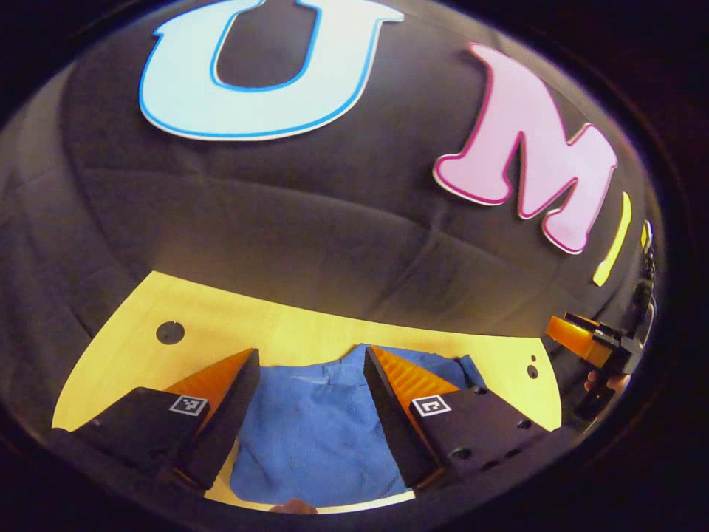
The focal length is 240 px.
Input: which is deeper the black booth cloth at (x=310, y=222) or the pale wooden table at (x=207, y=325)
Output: The more distant is the pale wooden table.
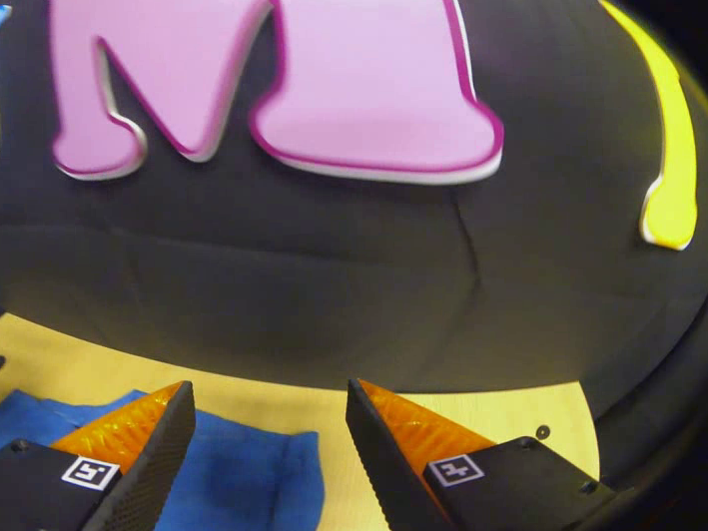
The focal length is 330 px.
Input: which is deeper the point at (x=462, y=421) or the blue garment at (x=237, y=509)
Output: The more distant is the point at (x=462, y=421).
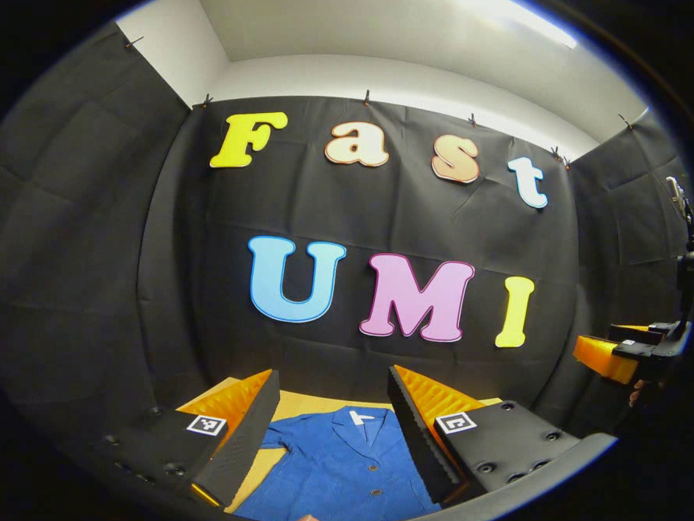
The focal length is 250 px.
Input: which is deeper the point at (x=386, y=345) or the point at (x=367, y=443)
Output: The more distant is the point at (x=386, y=345).
